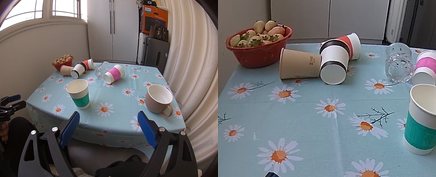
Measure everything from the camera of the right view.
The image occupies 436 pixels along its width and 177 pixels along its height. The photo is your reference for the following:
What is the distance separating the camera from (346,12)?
1655 mm

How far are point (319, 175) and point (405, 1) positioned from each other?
1508mm

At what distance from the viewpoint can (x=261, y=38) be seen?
1.495 ft

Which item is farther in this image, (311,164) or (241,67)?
(241,67)

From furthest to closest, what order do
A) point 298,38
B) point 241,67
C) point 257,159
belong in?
point 298,38 > point 241,67 > point 257,159

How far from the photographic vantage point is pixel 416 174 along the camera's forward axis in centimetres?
24.4

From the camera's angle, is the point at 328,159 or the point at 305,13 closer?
the point at 328,159

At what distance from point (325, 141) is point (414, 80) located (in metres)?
0.251

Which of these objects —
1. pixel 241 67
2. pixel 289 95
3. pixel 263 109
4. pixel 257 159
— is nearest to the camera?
pixel 257 159

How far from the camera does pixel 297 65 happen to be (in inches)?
16.80

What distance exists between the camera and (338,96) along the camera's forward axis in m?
0.402

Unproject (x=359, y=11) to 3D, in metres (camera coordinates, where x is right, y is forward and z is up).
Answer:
(0.259, 1.651, 0.684)

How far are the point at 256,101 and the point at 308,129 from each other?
0.138m

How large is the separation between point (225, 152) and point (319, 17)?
157.3 centimetres

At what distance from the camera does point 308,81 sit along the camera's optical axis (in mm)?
453

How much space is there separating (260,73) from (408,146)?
0.381 meters

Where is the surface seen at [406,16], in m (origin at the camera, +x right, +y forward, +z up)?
(0.579, 1.376, 0.568)

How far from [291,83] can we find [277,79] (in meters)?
0.039

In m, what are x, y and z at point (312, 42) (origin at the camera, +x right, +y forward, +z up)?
(-0.142, 1.808, 0.425)

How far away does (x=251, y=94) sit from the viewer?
41.2cm

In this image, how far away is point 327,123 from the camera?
1.110 ft

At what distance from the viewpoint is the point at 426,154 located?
0.272 meters

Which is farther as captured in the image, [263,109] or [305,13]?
[305,13]
